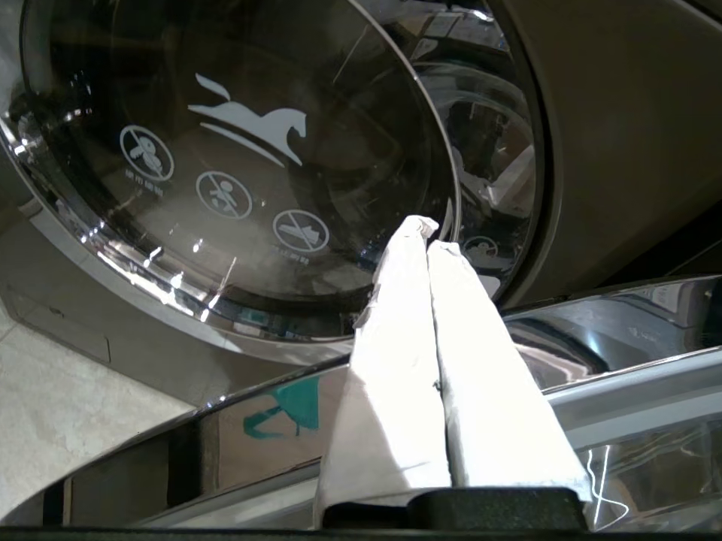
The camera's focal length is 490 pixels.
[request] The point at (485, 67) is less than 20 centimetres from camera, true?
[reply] no
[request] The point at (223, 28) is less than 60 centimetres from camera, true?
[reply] yes
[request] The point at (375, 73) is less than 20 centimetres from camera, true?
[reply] no
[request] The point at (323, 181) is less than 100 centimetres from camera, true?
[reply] yes
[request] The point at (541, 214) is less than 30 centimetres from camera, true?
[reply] no
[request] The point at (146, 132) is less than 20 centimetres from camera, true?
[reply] no
